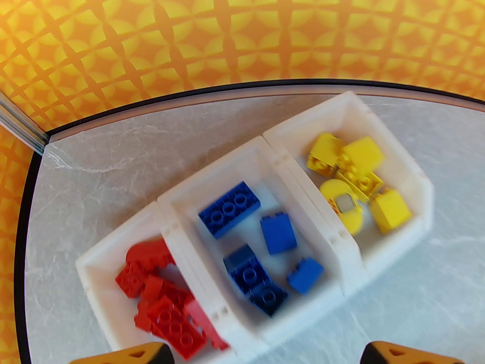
What is the depth gap between the gripper fingertips and the containers seen at (293, 322), along the approach direction only?

4.5 in

Please say distance from gripper finger tip until the blue bricks seen at (231, 211).

8.9 in

On which side, left or right, of the fingers is the yellow bricks seen at (359, 174)?

right

how much do we shift the wrist sideways to center the fingers on the containers seen at (293, 322)

right: 1.7 in

Say whether the arm needs to shift left or right to align with the red bricks seen at (171, 317).

left

